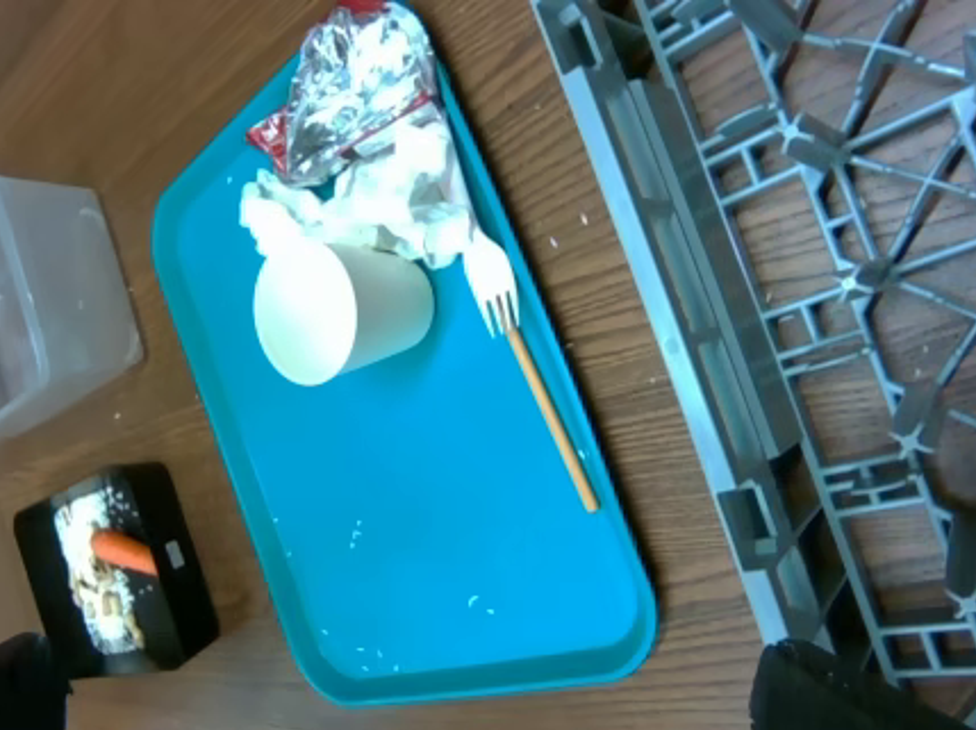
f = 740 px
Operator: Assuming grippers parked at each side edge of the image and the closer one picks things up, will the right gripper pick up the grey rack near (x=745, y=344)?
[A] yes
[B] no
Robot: [A] yes
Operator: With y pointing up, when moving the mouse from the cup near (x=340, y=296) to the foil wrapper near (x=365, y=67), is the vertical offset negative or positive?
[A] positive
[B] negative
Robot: [A] positive
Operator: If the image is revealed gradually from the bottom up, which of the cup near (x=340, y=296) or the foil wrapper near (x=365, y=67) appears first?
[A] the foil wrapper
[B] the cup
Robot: [B] the cup
